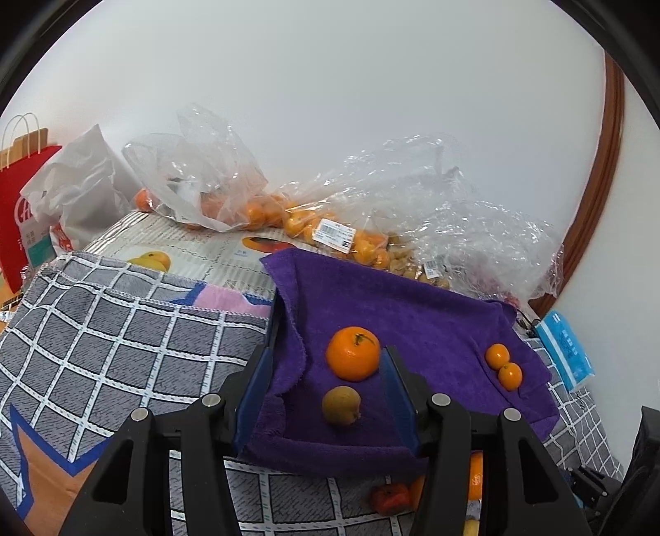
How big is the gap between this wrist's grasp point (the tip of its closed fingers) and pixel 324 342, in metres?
0.091

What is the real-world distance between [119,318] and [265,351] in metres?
0.162

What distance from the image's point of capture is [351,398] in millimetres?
154

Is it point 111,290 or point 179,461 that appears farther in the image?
point 111,290

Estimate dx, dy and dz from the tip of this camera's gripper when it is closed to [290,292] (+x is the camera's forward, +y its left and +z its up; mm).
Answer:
(81, 29, 31)

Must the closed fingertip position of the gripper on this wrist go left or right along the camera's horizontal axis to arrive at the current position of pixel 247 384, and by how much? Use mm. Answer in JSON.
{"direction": "left", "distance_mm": 28}

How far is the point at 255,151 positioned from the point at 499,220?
400 mm

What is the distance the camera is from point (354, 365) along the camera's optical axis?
0.583ft

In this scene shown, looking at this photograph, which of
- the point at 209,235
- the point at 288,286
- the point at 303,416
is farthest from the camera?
the point at 209,235

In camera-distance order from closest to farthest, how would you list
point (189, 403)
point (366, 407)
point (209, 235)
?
point (189, 403), point (366, 407), point (209, 235)

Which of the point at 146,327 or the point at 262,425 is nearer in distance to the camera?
the point at 262,425

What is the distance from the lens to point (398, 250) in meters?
0.375

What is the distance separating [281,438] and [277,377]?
0.051 meters

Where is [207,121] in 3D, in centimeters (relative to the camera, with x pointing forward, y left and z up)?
(19.6, 12.0, 16.7)

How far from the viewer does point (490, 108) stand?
31.2 cm

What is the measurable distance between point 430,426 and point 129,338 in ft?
0.687

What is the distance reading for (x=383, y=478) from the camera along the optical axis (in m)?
0.134

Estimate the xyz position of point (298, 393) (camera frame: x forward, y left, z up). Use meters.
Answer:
(0.170, 0.020, -0.076)

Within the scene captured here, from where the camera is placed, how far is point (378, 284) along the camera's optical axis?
290 millimetres

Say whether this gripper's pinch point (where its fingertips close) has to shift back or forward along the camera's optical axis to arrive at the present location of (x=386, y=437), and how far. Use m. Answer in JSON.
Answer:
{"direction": "forward", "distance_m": 0.029}

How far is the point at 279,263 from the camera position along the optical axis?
239mm

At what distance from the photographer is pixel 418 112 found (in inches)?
13.13

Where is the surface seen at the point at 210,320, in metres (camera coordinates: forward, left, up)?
(0.200, 0.098, -0.028)

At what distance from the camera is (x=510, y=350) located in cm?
27.5

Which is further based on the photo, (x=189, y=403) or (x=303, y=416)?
(x=303, y=416)

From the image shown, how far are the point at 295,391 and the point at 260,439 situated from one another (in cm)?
6.3

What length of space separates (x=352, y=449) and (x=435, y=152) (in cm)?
35.7
